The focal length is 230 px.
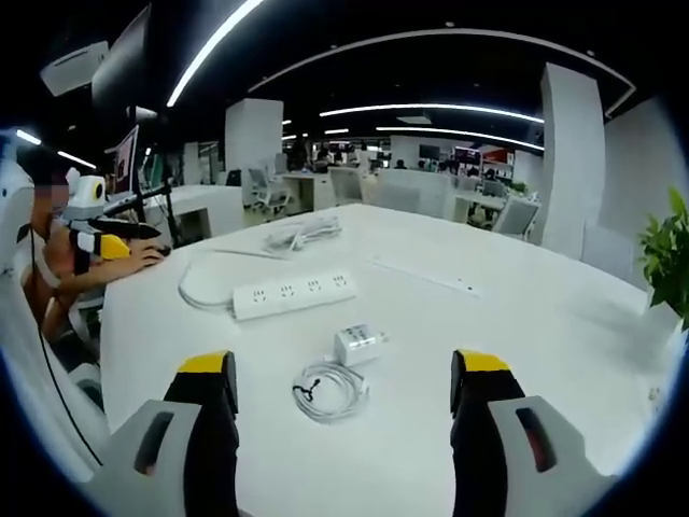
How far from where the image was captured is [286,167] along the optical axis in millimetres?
3892

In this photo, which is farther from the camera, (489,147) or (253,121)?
(489,147)

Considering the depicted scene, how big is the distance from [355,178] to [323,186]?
1.171 m

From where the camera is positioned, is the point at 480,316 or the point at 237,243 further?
the point at 237,243

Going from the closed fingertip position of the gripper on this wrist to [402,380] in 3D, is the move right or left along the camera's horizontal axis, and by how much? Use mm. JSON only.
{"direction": "right", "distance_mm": 55}

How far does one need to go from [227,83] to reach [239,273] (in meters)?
4.607

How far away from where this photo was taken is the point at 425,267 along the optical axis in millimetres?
494

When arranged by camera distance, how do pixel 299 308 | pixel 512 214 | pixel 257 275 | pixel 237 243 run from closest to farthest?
pixel 299 308
pixel 257 275
pixel 237 243
pixel 512 214

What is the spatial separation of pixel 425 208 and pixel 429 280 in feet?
2.539

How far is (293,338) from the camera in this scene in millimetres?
287

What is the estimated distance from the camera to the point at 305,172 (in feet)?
12.464

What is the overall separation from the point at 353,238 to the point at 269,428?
55.6 centimetres

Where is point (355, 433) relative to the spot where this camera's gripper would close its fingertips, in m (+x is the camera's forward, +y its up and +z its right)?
(0.039, -0.110, 0.000)

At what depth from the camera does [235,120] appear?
145.16 inches

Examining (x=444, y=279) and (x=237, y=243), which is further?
(x=237, y=243)

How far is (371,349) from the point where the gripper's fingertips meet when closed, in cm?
12.7

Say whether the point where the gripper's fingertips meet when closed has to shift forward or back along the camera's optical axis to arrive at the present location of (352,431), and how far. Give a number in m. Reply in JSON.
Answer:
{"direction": "forward", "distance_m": 0.041}

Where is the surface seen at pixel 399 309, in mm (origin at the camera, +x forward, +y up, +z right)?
(352, -84, 90)

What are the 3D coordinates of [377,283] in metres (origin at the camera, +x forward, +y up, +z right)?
(0.429, -0.050, 0.064)

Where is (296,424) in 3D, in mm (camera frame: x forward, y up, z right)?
(172, -161, -45)

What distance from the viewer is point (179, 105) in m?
2.999

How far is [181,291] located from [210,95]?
16.465 feet

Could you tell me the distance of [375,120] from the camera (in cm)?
491.6

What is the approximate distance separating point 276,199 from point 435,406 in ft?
11.610

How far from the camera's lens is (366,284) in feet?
1.394

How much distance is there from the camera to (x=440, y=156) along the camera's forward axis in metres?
4.850

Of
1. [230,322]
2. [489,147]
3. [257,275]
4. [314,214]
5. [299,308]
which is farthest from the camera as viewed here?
[489,147]
